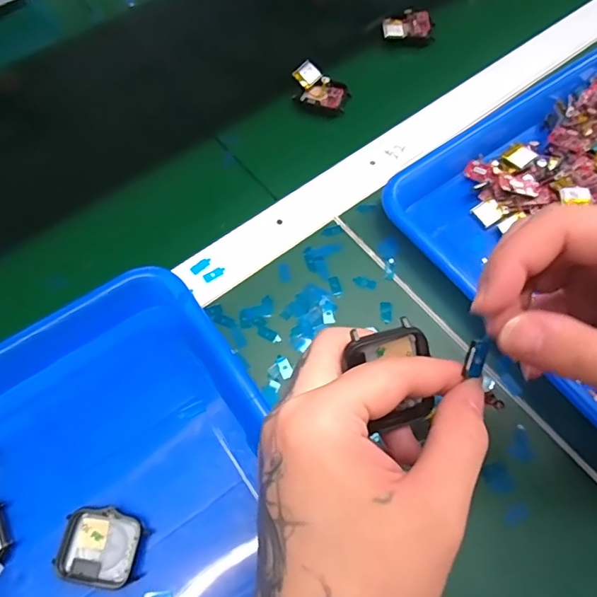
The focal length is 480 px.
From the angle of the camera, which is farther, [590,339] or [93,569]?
[93,569]

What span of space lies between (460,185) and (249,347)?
0.216 meters

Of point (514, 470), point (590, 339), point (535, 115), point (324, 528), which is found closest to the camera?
point (324, 528)

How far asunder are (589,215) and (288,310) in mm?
210

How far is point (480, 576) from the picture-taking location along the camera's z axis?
27.5 cm

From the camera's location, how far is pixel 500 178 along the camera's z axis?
369 mm

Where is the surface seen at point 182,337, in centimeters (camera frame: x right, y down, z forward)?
(-7.7, 2.6, 31.7)

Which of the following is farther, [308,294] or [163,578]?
[308,294]

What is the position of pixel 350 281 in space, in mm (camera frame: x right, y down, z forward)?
(39, -13, 355)

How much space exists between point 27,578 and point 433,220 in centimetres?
35.8

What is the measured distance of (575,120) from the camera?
0.395 m

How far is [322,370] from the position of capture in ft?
0.635

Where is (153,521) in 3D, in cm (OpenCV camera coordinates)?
(-8.7, 13.5, 28.7)

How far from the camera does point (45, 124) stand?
3.087 feet

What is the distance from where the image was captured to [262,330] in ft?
1.111

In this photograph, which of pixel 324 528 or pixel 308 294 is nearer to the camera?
pixel 324 528

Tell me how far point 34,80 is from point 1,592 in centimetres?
91.7

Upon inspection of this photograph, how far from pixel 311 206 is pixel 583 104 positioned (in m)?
0.231

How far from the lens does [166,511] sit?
0.950 ft

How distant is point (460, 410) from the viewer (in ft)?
0.591

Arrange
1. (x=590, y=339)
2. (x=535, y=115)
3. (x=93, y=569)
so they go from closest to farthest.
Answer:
(x=590, y=339) → (x=93, y=569) → (x=535, y=115)

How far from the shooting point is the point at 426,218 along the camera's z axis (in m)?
0.377

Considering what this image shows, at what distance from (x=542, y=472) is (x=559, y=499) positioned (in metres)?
0.017
